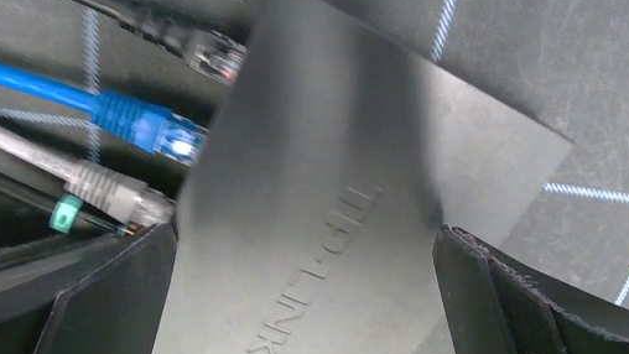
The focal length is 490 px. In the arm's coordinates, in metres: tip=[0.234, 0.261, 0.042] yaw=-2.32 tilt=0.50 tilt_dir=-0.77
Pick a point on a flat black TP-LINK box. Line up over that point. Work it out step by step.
Flat black TP-LINK box: at (334, 197)
Going straight down, the gripper lands at: (302, 234)
Gap right in the picture ≈ 0.010 m
Gap up in the picture ≈ 0.013 m
Picture right, in the arm's axes = (cos(yaw), sin(yaw)) = (cos(-2.32), sin(-2.32)) = (-0.681, -0.732)
Picture up, in the arm's axes = (-sin(yaw), cos(yaw)) = (0.732, -0.681)
Move = gap right × picture right + gap up × picture up = 0.010 × (-0.681, -0.732) + 0.013 × (0.732, -0.681) = (0.003, -0.016) m
Goal = tip + move = (0.234, 0.261) + (0.003, -0.016) = (0.237, 0.245) m
Length of the move = √(0.003² + (-0.016)²) = 0.016 m
Already lined up (within 0.02 m)? 0.016 < 0.02, so yes
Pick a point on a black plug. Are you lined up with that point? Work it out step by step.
Black plug: at (204, 45)
Going straight down, the gripper lands at: (302, 234)
Gap right in the picture ≈ -0.028 m
Gap up in the picture ≈ 0.057 m
Picture right, in the arm's axes = (cos(yaw), sin(yaw)) = (cos(-2.32), sin(-2.32)) = (-0.681, -0.732)
Picture up, in the arm's axes = (-sin(yaw), cos(yaw)) = (0.732, -0.681)
Move = gap right × picture right + gap up × picture up = -0.028 × (-0.681, -0.732) + 0.057 × (0.732, -0.681) = (0.061, -0.018) m
Goal = tip + move = (0.234, 0.261) + (0.061, -0.018) = (0.295, 0.243) m
Length of the move = √(0.061² + (-0.018)²) = 0.064 m
Lined up (within 0.02 m)? 0.064 ≥ 0.02, so no
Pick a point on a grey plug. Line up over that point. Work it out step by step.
Grey plug: at (118, 193)
Going straight down, the gripper lands at: (302, 234)
Gap right in the picture ≈ -0.060 m
Gap up in the picture ≈ 0.010 m
Picture right, in the arm's axes = (cos(yaw), sin(yaw)) = (cos(-2.32), sin(-2.32)) = (-0.681, -0.732)
Picture up, in the arm's axes = (-sin(yaw), cos(yaw)) = (0.732, -0.681)
Move = gap right × picture right + gap up × picture up = -0.060 × (-0.681, -0.732) + 0.010 × (0.732, -0.681) = (0.048, 0.037) m
Goal = tip + move = (0.234, 0.261) + (0.048, 0.037) = (0.282, 0.298) m
Length of the move = √(0.048² + 0.037²) = 0.061 m
Already lined up (within 0.02 m)? 0.061 ≥ 0.02, so no
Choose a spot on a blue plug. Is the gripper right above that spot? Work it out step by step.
Blue plug: at (155, 126)
Going straight down, the gripper lands at: (302, 234)
Gap right in the picture ≈ -0.045 m
Gap up in the picture ≈ 0.033 m
Picture right, in the arm's axes = (cos(yaw), sin(yaw)) = (cos(-2.32), sin(-2.32)) = (-0.681, -0.732)
Picture up, in the arm's axes = (-sin(yaw), cos(yaw)) = (0.732, -0.681)
Move = gap right × picture right + gap up × picture up = -0.045 × (-0.681, -0.732) + 0.033 × (0.732, -0.681) = (0.055, 0.010) m
Goal = tip + move = (0.234, 0.261) + (0.055, 0.010) = (0.289, 0.271) m
Length of the move = √(0.055² + 0.010²) = 0.056 m
Lined up (within 0.02 m)? 0.056 ≥ 0.02, so no
